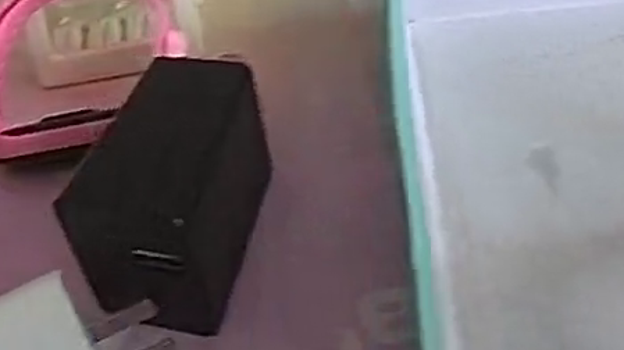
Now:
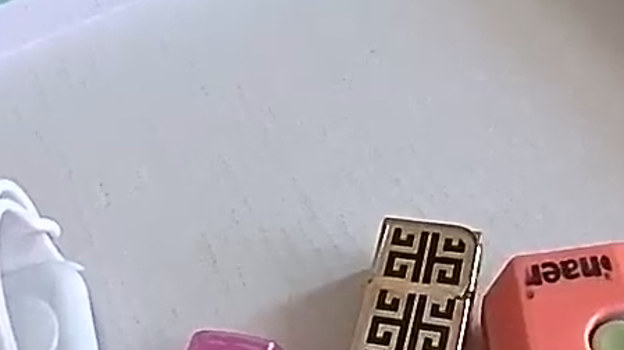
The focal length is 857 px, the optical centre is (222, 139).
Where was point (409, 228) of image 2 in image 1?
out of view
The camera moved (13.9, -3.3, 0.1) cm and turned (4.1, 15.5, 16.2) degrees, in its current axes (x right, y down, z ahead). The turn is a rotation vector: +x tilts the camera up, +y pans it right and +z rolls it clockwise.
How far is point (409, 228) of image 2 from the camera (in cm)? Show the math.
Match in image 1: out of view, so can't triangulate
Depth by eye ≈ 16.5 cm
